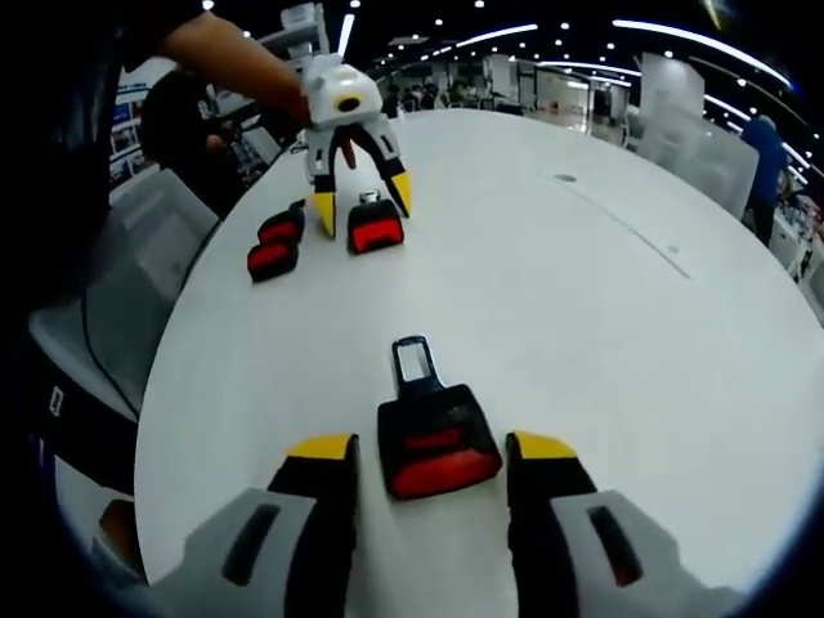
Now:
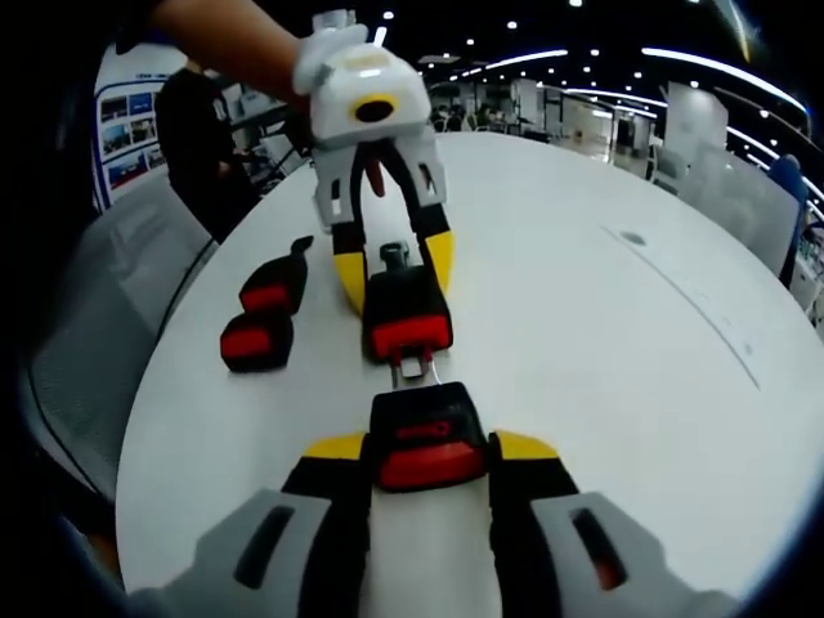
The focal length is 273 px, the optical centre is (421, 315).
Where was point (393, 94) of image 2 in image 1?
[360, 94]
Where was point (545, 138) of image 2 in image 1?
[519, 110]
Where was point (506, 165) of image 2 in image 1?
[467, 135]
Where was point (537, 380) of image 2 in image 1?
[465, 255]
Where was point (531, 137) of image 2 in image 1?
[503, 110]
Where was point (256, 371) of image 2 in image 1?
[273, 279]
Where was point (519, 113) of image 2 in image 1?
[491, 88]
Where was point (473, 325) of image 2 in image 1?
[422, 232]
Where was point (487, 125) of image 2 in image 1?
[460, 101]
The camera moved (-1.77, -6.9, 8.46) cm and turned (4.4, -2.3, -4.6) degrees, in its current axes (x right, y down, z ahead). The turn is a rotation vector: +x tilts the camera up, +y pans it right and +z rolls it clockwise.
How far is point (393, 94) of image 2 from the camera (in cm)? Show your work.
Same point in image 1: (360, 94)
Lens distortion: too large to triangulate
Depth ≈ 11.9 cm
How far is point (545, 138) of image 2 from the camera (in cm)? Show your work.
Same point in image 1: (519, 110)
Lens distortion: too large to triangulate
Depth ≈ 410.5 cm
